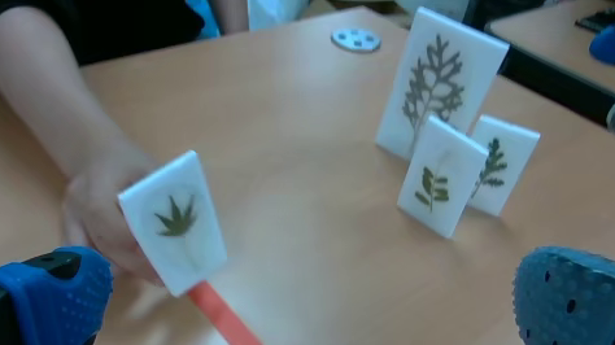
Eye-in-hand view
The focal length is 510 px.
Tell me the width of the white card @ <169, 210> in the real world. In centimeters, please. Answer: 5.7cm
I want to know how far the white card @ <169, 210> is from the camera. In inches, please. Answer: 12.8in
